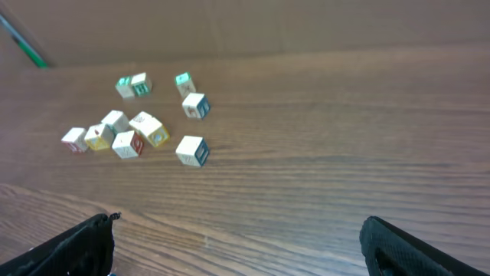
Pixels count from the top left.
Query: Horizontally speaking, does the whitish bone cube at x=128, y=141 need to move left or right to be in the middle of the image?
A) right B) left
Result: A)
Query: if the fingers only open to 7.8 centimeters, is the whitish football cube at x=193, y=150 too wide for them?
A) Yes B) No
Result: B)
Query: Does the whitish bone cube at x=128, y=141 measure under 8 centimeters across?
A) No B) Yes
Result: B)
